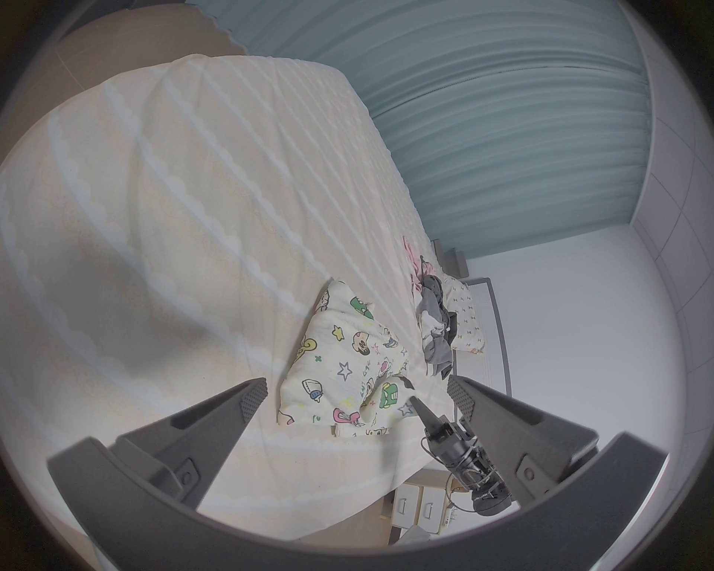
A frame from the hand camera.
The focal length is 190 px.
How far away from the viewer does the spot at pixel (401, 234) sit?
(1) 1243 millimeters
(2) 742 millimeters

2

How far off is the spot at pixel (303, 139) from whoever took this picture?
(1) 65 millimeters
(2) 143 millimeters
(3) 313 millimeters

3

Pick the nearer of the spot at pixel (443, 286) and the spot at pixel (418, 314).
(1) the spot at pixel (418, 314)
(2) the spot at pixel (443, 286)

1

